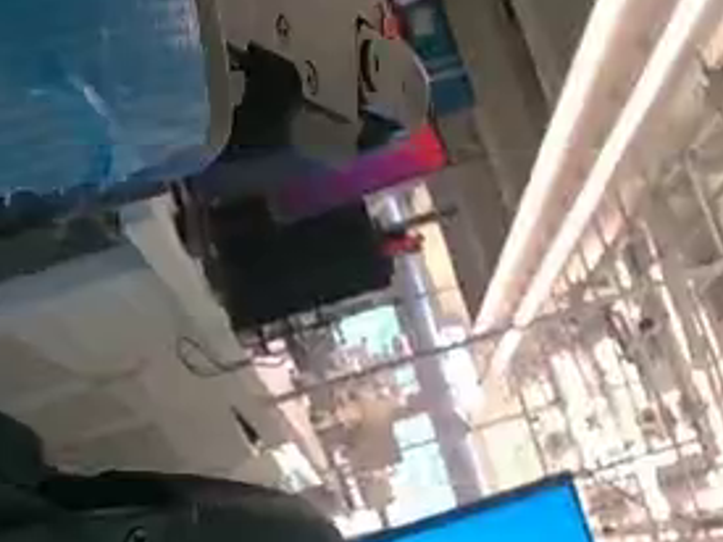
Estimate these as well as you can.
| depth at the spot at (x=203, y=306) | 2030 mm |
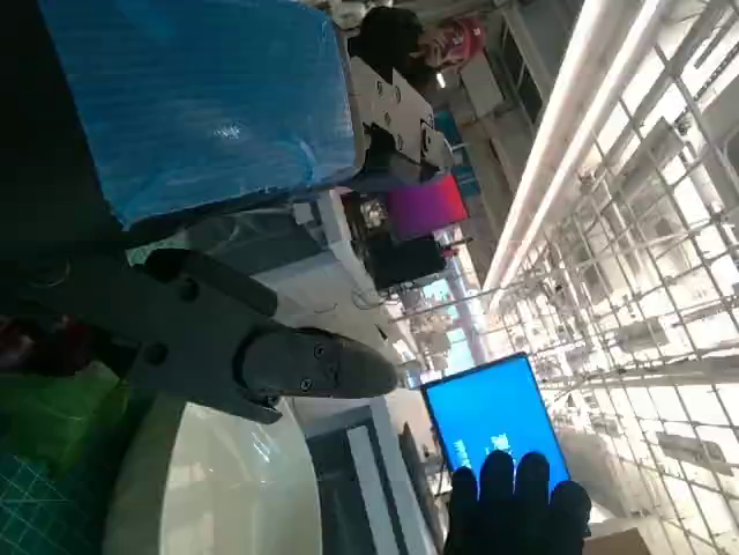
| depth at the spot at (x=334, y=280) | 2020 mm |
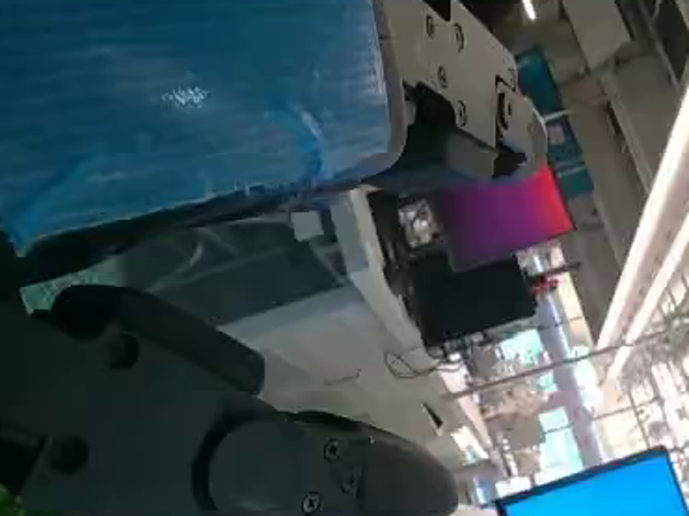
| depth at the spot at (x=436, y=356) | 2291 mm |
